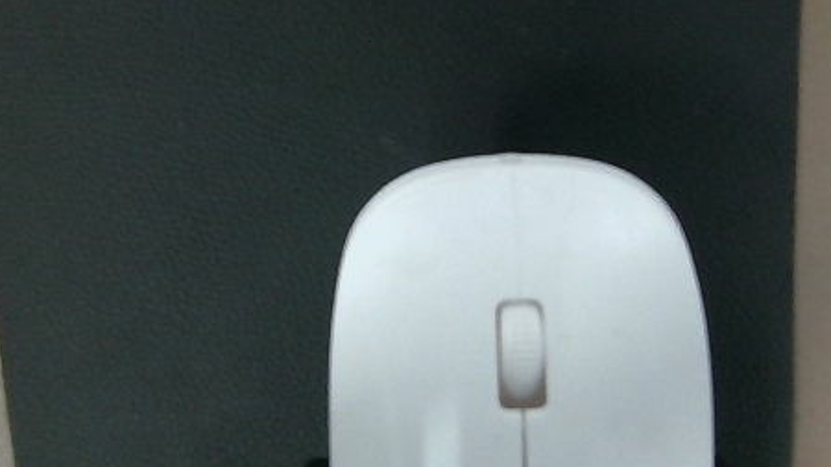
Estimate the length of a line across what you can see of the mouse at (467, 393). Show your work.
True size: about 6.1 cm
Endpoints: (329, 393), (710, 393)
Size in pixels = 710 - 329 = 381 px
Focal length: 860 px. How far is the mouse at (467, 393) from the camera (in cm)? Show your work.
Depth = focal length * true size / size in pixels = 860 * 6.1 / 381 = 13.8 cm
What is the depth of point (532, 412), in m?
0.138
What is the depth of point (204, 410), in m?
0.179
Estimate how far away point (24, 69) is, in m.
0.169
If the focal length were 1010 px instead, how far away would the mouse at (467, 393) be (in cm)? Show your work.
Depth = focal length * true size / size in pixels = 1010 * 6.1 / 381 = 16.2 cm
